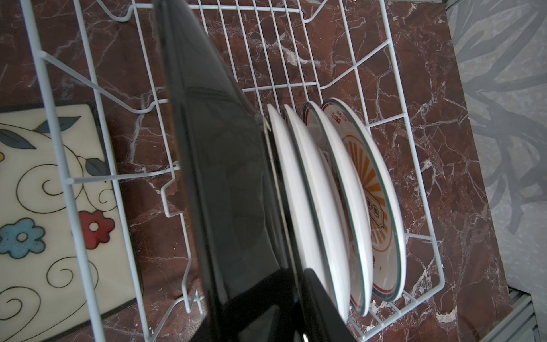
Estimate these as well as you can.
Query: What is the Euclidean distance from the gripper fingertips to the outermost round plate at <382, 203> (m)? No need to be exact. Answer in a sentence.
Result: From the fingertips, the distance to the outermost round plate at <382, 203> comes to 0.10 meters.
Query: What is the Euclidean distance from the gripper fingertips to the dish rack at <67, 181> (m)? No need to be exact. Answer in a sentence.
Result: From the fingertips, the distance to the dish rack at <67, 181> comes to 0.15 meters.
